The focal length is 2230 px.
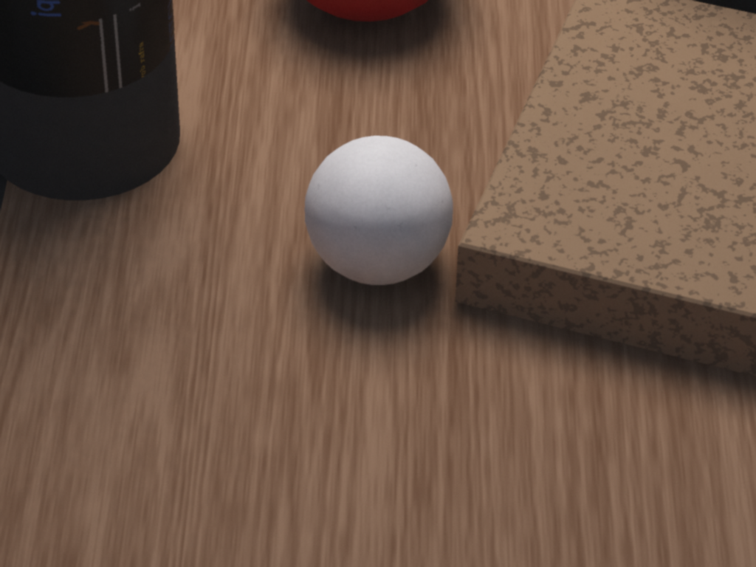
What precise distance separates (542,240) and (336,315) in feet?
0.207

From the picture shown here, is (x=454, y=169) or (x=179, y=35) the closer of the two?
(x=454, y=169)

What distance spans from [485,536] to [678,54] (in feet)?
0.619

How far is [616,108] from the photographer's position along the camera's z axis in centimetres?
67.4

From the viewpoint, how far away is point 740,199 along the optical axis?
645mm

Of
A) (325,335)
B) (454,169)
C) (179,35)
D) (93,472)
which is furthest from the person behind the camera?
(179,35)

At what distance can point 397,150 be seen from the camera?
0.630 m

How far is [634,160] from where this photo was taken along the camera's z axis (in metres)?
0.657

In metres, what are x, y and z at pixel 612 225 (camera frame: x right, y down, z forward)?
(0.067, -0.017, 0.636)

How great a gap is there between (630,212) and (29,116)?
178 mm

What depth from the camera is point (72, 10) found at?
0.627 m

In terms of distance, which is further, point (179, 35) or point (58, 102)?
point (179, 35)

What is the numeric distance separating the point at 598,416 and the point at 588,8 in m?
0.157

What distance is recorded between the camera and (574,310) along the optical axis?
632 millimetres

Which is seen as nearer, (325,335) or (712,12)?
(325,335)

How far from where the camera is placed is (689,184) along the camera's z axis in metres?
0.650

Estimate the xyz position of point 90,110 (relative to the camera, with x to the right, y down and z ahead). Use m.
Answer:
(-0.084, -0.051, 0.653)

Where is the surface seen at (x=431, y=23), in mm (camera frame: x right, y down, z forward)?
(18, -87, 743)

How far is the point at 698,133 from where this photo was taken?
667mm

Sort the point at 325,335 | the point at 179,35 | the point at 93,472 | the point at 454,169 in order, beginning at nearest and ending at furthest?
the point at 93,472, the point at 325,335, the point at 454,169, the point at 179,35

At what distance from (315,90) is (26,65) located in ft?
0.360

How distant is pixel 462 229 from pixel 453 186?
0.020 meters

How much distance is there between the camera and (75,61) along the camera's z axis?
640mm
